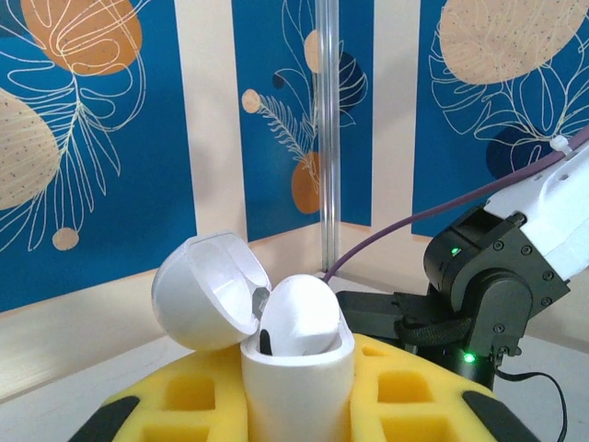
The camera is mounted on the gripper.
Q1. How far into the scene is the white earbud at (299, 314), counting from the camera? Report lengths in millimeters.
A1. About 69 mm.

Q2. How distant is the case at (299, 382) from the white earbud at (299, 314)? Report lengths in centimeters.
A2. About 1.4 cm.

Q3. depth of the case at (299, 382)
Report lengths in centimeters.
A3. About 5.7 cm.

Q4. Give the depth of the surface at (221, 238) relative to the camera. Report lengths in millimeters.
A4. About 86 mm.

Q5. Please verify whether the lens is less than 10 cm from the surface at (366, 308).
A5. Nope.

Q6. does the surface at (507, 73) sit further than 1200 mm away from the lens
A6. Nope.

